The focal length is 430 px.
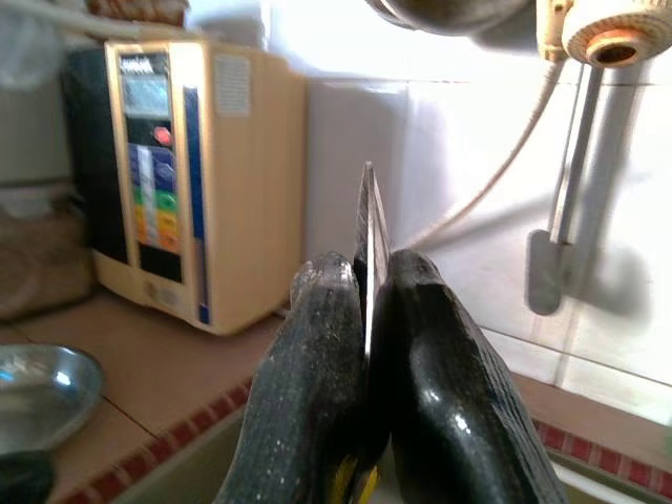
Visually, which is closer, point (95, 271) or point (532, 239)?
point (532, 239)

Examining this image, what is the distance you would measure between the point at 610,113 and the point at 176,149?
14.63 inches

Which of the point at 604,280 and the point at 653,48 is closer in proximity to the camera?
the point at 653,48

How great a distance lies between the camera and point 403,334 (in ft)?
0.213

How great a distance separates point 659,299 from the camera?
0.350m

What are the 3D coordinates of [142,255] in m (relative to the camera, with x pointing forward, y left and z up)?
(0.448, 0.209, -0.011)

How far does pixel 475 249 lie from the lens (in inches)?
16.68

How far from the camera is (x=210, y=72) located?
1.134ft

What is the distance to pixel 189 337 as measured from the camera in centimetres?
45.2

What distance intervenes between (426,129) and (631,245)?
21.2 centimetres

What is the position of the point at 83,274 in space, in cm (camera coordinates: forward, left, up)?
(49.7, 30.4, -3.5)

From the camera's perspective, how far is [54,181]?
474 millimetres

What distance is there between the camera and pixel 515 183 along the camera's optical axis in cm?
38.8

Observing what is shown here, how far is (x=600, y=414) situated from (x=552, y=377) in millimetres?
51

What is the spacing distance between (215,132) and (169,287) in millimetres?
175

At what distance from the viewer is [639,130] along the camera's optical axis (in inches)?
13.07

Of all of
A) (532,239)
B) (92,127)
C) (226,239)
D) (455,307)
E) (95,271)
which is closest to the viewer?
(455,307)

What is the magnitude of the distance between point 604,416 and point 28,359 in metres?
0.499

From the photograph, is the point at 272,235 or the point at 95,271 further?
the point at 95,271

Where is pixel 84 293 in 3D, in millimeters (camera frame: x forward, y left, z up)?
(503, 306, -58)

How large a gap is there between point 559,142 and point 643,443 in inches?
10.18

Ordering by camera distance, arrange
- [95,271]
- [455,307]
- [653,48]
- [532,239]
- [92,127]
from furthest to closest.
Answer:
[95,271] > [92,127] > [532,239] > [653,48] > [455,307]

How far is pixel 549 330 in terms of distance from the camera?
40.4cm
